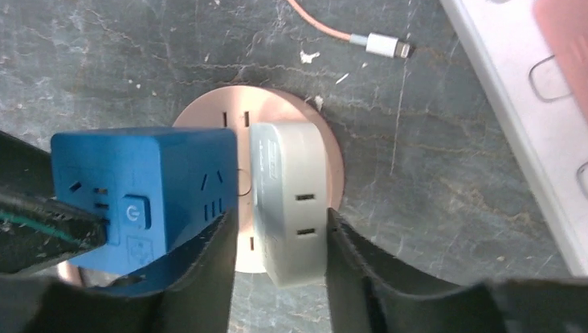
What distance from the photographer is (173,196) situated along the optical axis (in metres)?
0.132

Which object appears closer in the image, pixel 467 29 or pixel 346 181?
pixel 467 29

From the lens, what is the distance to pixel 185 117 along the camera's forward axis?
0.621 feet

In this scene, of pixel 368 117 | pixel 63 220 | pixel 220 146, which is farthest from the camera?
pixel 368 117

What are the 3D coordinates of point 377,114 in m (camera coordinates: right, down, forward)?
(0.044, -0.027, 0.184)

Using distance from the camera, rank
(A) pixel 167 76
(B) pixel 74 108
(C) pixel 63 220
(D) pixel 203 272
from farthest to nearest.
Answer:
1. (B) pixel 74 108
2. (A) pixel 167 76
3. (C) pixel 63 220
4. (D) pixel 203 272

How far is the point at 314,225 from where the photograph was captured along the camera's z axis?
0.432 feet

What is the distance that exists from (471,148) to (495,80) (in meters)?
0.041

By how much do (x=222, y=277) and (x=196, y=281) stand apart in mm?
31

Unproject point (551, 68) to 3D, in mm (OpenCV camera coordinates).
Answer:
(96, -36, 133)

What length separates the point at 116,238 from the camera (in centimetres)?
13.7

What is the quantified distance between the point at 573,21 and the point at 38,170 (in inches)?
9.02

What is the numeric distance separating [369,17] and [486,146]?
0.086 metres

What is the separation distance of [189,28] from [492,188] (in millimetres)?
191

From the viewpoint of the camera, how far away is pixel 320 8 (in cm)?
18.6

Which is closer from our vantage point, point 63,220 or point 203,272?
point 203,272

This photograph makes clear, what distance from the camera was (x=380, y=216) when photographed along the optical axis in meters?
0.191

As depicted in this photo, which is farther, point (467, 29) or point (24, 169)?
point (24, 169)

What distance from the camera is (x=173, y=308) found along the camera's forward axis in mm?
58

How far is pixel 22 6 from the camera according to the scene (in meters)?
0.254

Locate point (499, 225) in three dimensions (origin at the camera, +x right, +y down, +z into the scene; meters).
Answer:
(0.101, 0.029, 0.173)

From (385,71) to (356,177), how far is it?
0.187 feet

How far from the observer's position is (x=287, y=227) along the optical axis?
0.423ft
